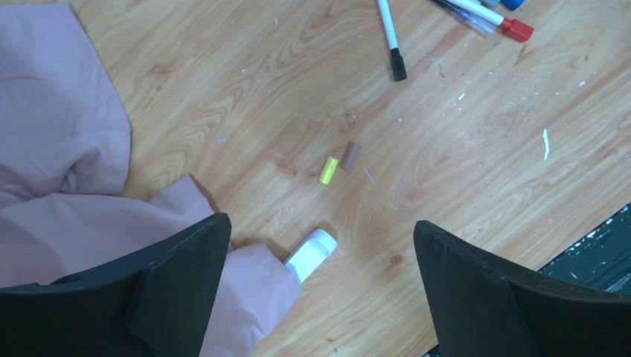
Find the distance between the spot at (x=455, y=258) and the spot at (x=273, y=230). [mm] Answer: about 302mm
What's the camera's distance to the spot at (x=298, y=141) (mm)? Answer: about 367mm
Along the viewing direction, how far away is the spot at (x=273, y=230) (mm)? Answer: about 383mm
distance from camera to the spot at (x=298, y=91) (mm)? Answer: about 360mm
